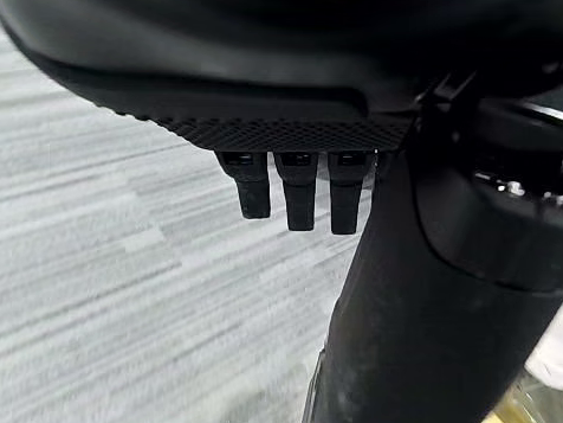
[request] What distance is the point at [60, 329] from the camera at?
[reply] 599mm
[request] need distance the point at [116, 295] to the point at [137, 346]
[reply] 102mm
[request] Work out how far the point at [455, 407] is from the camera's viewpoint.
[reply] 64mm
[request] distance from camera to the point at [485, 313]?
[reply] 53mm
